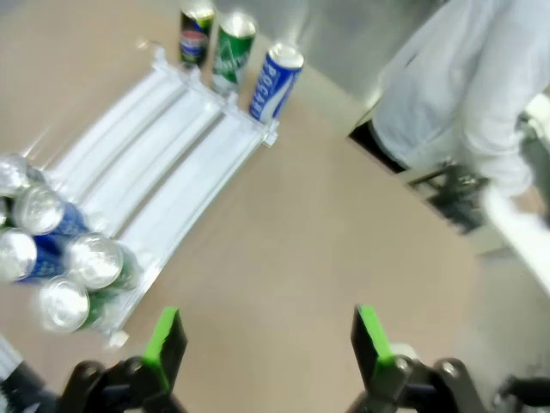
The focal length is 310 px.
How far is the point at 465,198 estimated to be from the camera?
3.984 ft

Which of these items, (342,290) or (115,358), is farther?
(342,290)

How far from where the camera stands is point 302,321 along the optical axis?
0.41 m

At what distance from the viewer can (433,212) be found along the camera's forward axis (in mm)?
527

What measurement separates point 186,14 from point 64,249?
35.1 cm

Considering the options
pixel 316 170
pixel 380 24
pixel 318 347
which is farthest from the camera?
pixel 380 24

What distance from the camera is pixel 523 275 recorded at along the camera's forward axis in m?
1.78

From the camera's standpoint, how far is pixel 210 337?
0.38 m

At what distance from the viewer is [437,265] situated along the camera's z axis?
1.635 ft

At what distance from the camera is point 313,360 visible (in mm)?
401

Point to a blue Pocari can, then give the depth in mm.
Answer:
[275,82], 388 mm

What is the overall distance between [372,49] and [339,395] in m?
2.03

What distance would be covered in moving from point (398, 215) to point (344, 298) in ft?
0.57

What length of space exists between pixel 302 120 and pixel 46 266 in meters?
0.42

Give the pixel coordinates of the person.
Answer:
(464,78)

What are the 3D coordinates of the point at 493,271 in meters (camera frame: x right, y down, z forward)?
(1.452, 0.377, 1.699)

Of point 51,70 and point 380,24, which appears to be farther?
point 380,24

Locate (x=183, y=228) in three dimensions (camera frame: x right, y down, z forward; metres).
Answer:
(-0.121, 0.018, 0.398)

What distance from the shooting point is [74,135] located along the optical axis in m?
0.39

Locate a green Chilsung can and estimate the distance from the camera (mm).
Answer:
[231, 47], 380 mm
